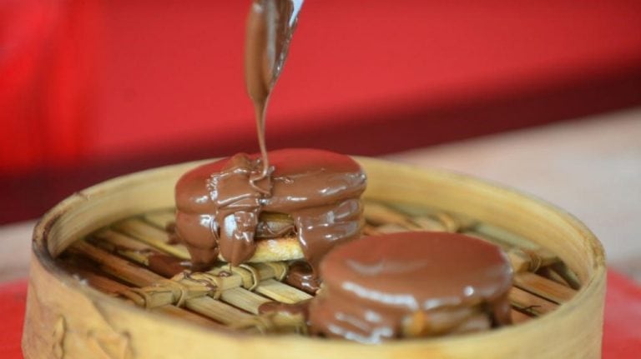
The chocolate-covered alfajor at [411, 288] — real length?
About 64 millimeters.
What is the distance between the camera and the chocolate-covered alfajor at [411, 288]?
Estimated at 490 millimeters.
